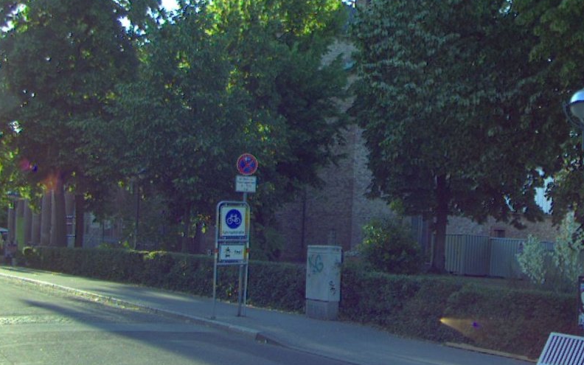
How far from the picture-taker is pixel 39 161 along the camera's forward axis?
33.6 metres

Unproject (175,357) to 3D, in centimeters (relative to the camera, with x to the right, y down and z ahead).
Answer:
(-145, 210, 883)

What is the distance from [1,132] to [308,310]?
23.0m

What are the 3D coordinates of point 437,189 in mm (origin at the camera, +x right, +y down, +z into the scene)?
(7854, 438, 40263)

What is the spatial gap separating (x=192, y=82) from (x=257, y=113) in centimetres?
1282

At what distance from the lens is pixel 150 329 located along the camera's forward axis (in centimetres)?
1164

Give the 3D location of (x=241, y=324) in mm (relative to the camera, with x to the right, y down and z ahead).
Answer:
(-936, 2502, 13119)

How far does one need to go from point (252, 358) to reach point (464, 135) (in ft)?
29.4

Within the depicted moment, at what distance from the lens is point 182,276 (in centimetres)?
2016

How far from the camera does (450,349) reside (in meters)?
11.1

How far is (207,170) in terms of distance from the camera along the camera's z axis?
2207cm

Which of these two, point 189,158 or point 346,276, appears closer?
point 346,276

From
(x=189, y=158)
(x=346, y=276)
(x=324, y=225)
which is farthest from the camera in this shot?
(x=324, y=225)

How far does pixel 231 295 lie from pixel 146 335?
6.91 meters

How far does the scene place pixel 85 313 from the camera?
13.0m

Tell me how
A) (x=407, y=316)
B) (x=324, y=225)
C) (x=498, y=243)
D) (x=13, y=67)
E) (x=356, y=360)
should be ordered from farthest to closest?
(x=324, y=225) > (x=498, y=243) > (x=13, y=67) > (x=407, y=316) > (x=356, y=360)

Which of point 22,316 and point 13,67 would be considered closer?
point 22,316

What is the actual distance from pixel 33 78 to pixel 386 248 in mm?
19455

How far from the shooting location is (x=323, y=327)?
12665mm

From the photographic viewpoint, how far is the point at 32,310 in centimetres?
1294

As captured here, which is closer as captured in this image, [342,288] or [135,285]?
[342,288]

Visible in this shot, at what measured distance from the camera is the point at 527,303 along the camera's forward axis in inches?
438

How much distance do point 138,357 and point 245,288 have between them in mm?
8521
